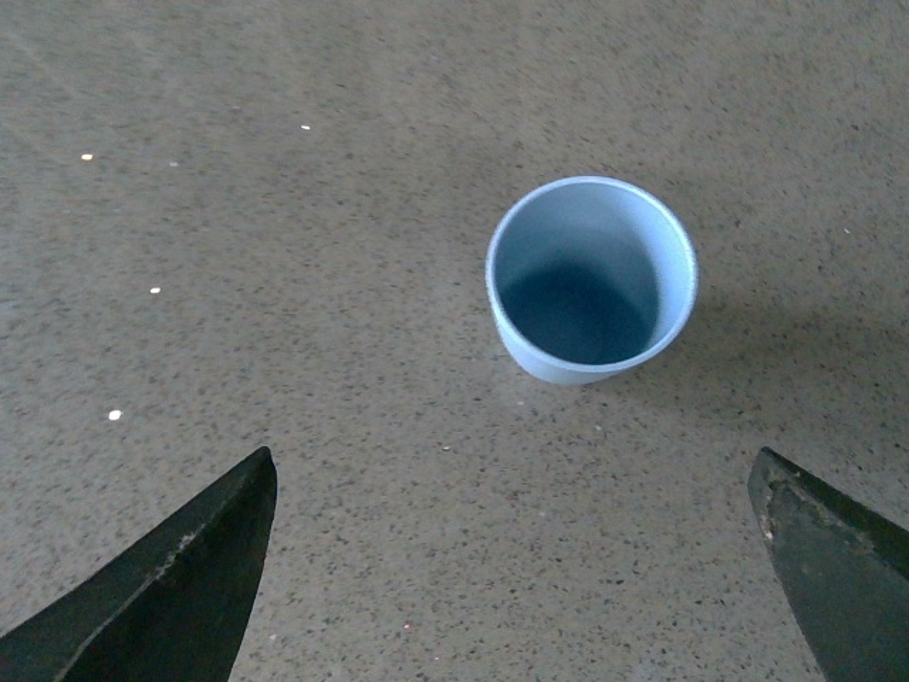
From the tips of the fingers, how far is it to the cup?
a: 20 centimeters
b: 13 centimeters
a
